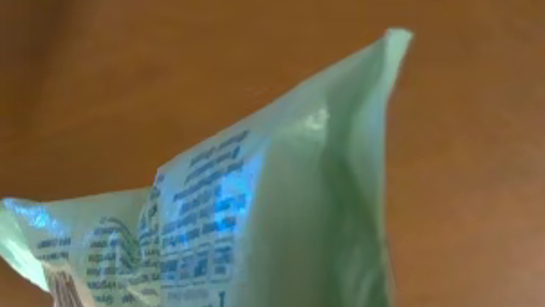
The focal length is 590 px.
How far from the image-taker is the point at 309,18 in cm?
27.3

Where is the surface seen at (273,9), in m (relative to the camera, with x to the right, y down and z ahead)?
(0.000, -0.065, 0.276)

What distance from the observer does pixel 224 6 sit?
281 millimetres

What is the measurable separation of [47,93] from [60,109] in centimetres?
1.1

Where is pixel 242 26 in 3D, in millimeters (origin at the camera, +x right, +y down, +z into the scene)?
(-14, -59, 280)

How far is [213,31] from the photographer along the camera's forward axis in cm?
28.4

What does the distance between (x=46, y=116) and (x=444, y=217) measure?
0.21 m

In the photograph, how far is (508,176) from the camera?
265 mm

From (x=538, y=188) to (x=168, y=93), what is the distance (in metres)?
0.18

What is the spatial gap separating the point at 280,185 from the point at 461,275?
23.6 cm

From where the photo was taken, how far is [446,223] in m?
0.27

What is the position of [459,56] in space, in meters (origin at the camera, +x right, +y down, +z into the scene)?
(0.082, -0.042, 0.262)

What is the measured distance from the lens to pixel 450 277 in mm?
277

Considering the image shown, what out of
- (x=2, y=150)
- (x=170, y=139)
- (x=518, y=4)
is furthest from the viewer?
(x=2, y=150)

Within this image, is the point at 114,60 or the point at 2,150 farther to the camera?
the point at 2,150

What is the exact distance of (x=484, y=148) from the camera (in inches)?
10.44

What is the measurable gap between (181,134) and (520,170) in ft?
0.53

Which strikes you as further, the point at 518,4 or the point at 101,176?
the point at 101,176

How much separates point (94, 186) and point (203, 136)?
0.07 metres

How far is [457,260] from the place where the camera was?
0.28 m

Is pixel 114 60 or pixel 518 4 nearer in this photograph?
pixel 518 4

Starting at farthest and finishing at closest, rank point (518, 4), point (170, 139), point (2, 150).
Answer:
point (2, 150) → point (170, 139) → point (518, 4)

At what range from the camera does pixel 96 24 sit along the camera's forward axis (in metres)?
0.30
